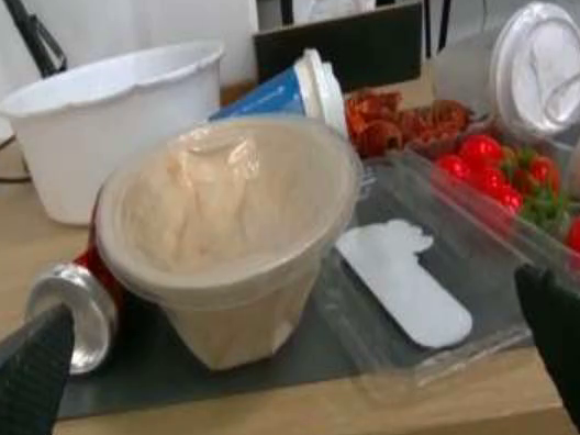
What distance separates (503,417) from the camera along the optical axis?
9.14 inches

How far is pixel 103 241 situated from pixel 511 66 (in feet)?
1.13

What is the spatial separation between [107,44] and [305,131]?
1.853 feet

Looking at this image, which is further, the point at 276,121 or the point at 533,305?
the point at 276,121

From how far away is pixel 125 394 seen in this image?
27.0 cm

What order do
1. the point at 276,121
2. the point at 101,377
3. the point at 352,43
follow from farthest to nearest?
the point at 352,43 → the point at 276,121 → the point at 101,377

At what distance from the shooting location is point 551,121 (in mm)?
447

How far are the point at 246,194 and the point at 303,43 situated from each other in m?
0.38

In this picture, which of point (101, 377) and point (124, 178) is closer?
point (101, 377)

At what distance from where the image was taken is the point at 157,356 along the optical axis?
0.29 metres

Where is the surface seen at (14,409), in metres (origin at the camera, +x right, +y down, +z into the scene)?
(-0.046, 0.024, 0.084)

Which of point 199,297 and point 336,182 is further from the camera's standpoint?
point 336,182

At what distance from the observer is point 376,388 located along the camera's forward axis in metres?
0.25

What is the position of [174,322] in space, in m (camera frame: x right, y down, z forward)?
(-0.058, 0.040, 0.263)

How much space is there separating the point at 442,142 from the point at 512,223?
5.14 inches

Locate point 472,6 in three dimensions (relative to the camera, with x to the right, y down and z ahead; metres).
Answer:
(0.929, -0.806, 2.870)

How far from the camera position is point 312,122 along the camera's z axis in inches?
14.13

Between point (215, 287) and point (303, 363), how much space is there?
0.269 ft

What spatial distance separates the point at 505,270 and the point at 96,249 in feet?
0.74

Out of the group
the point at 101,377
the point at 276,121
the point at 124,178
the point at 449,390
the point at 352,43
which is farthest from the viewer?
the point at 352,43

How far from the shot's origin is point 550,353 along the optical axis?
11.1 centimetres

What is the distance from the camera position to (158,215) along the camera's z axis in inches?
13.15

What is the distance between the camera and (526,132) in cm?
45.8
